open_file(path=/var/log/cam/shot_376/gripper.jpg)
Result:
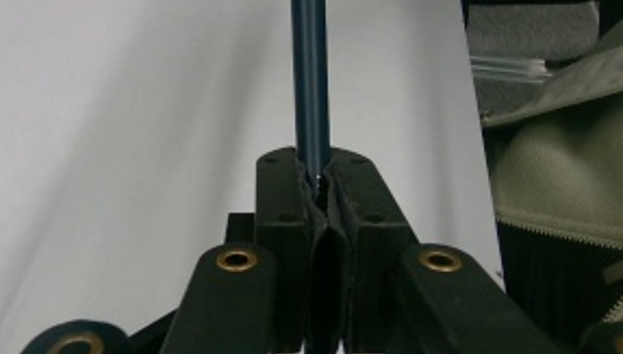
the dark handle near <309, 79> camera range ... 11.2 cm
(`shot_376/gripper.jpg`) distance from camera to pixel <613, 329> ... 6.6 cm
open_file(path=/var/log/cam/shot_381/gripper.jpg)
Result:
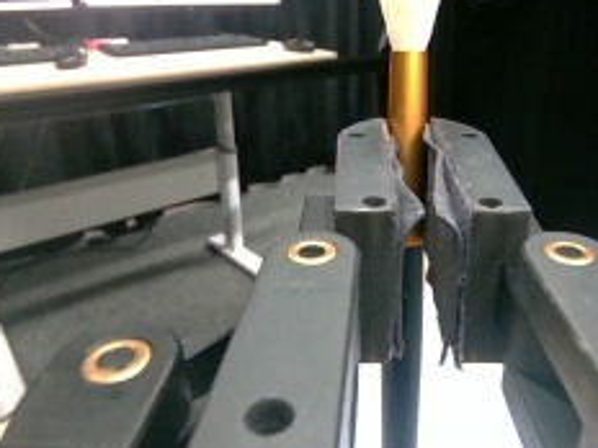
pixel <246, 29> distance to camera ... 213.9 cm
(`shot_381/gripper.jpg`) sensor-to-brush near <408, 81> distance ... 11.0 cm
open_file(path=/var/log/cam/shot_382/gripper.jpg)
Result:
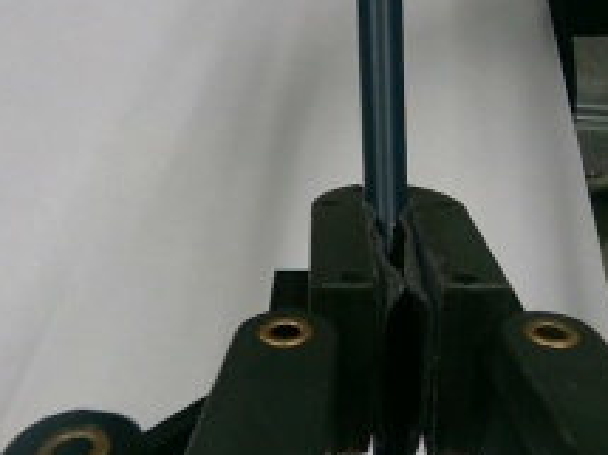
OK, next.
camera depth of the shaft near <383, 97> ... 11.8 cm
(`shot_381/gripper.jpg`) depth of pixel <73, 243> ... 209.6 cm
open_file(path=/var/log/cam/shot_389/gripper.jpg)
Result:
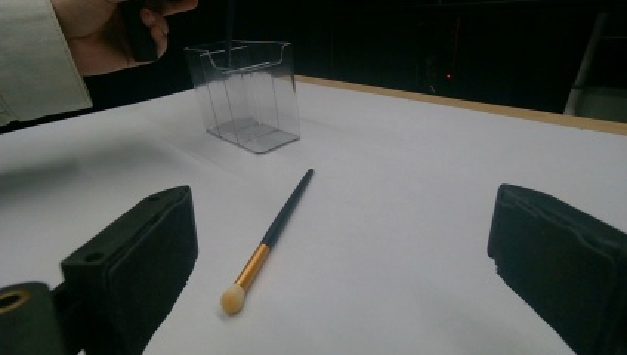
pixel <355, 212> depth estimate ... 23.6 cm
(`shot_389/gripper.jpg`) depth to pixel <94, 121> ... 48.2 cm
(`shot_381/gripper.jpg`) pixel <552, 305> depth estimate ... 6.5 cm
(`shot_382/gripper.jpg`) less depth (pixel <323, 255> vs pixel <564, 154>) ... pixel <323, 255>
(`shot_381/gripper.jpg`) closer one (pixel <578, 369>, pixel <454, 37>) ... pixel <578, 369>
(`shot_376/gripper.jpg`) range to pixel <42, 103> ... 28.0 cm
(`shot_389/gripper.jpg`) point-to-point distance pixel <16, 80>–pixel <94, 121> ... 21.9 cm
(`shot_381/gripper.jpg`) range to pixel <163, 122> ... 211.9 cm
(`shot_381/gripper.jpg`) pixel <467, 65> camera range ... 136.6 cm
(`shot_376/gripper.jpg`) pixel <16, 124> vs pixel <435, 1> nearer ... pixel <16, 124>
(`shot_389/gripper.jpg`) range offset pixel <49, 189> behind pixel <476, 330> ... 15.6 cm
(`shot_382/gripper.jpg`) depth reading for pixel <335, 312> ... 8.6 cm
